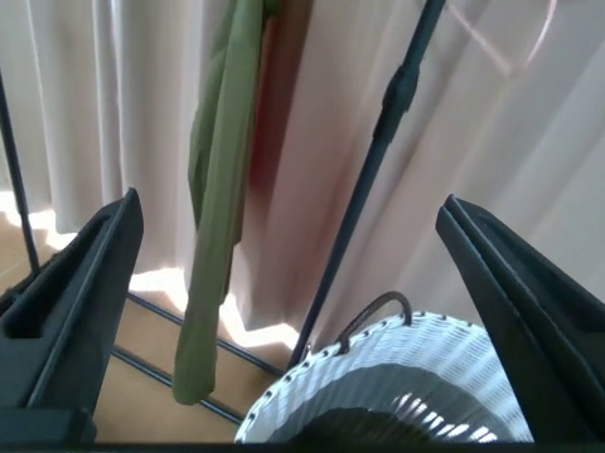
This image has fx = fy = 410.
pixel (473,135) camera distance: 688 millimeters.
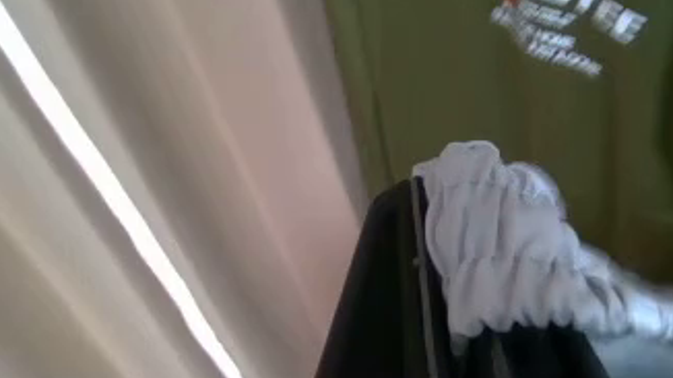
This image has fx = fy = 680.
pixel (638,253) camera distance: 546 millimeters.
